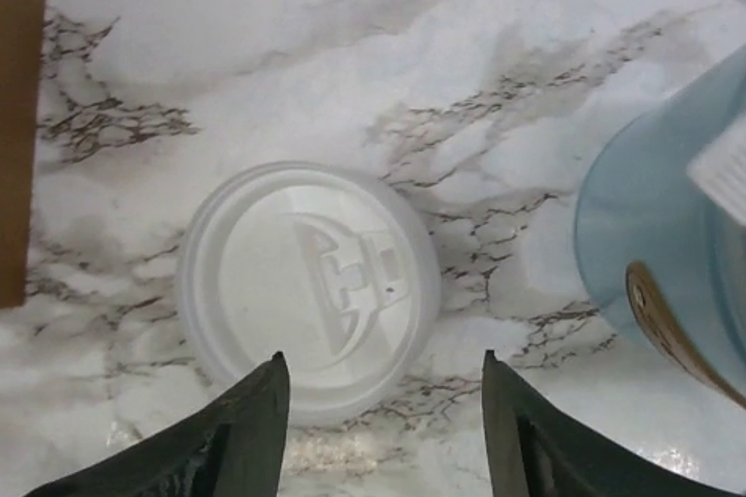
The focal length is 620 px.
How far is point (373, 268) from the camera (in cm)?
21.0
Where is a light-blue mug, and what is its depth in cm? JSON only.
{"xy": [677, 277], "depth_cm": 14.0}
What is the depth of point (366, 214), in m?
0.206
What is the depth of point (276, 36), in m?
0.253
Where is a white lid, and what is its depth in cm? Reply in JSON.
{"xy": [308, 263], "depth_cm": 22.1}
